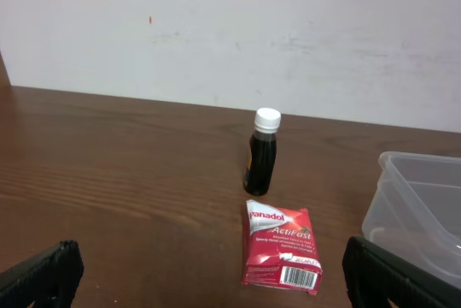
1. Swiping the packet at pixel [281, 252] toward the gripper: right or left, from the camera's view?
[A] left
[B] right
A
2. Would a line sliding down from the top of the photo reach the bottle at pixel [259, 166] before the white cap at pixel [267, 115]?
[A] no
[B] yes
A
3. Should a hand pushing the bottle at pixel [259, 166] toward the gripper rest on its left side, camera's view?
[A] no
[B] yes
A
